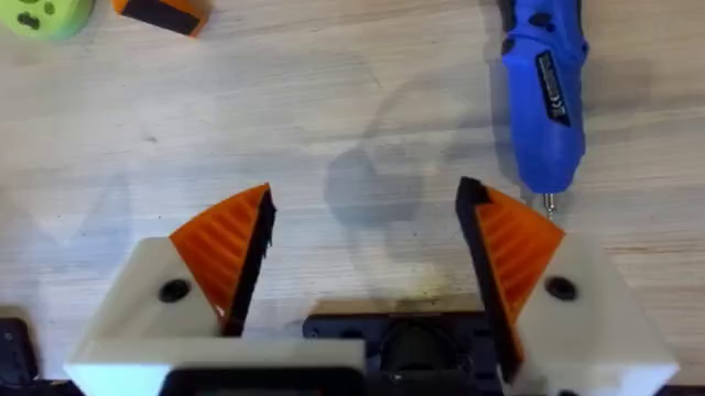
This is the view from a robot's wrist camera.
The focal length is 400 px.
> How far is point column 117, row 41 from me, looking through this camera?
34.4 centimetres
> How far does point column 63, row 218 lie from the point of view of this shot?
38.1 centimetres
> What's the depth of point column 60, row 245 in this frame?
38.7 centimetres
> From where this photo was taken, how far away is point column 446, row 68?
31.3 centimetres
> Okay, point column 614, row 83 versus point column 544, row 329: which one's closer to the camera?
point column 544, row 329
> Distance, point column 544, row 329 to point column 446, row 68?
24.5 centimetres
